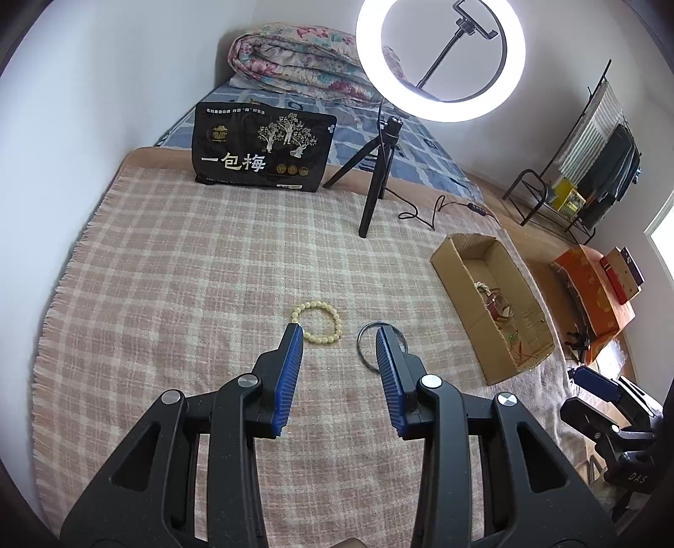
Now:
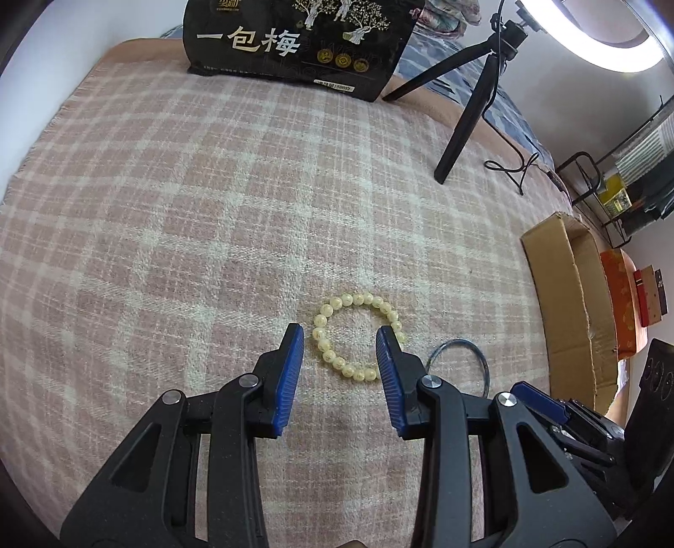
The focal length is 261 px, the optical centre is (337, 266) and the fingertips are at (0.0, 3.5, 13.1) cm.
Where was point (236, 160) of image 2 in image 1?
[241, 242]
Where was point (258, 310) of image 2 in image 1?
[263, 313]
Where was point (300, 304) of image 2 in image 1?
[284, 308]
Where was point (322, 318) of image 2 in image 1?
[295, 314]
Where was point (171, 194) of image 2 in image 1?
[209, 261]
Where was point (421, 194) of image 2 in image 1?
[347, 247]
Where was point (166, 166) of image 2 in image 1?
[202, 246]
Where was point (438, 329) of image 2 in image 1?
[363, 317]
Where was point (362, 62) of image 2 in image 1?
[304, 169]
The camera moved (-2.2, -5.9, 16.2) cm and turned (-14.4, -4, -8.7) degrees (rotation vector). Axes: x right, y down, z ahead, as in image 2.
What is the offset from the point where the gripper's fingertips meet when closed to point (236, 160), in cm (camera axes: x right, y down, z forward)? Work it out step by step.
Same point in image 1: (241, 242)
Lens distortion: too large to triangulate
Estimated depth ≈ 17.6 cm
Right of the camera ≈ -7.7 cm
Down from the camera ≈ -8.0 cm
From the fingertips = (right, down, depth) - fingertips = (-7.7, -8.0, 17.6) - (0.0, 3.5, 13.1) = (-7.7, -11.5, 4.5) cm
Between the fingers? no
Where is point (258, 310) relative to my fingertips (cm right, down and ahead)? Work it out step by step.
Same point in image 1: (263, 313)
Lens distortion: small
With the camera's turn undone = (263, 313) rotated by (14.4, 4, 8.7) degrees = (282, 237)
Parallax in y = 237 - 310 = -73 px
Pixels from centre = 237 - 266 = -29 px
Depth = (focal length × move down - pixels from centre × move ahead) / parallax = (261 × (-5.9) - (-29) × 16.2) / (-73) = (-1539.9 - (-469.8)) / (-73) = -1070.1 / (-73) = 14.7 cm
Right of the camera ≈ -4.7 cm
Down from the camera ≈ 2.6 cm
From the fingertips = (right, down, depth) - fingertips = (-4.7, 2.6, 14.7) - (0.0, 3.5, 13.1) = (-4.7, -0.9, 1.6) cm
Between the fingers? no
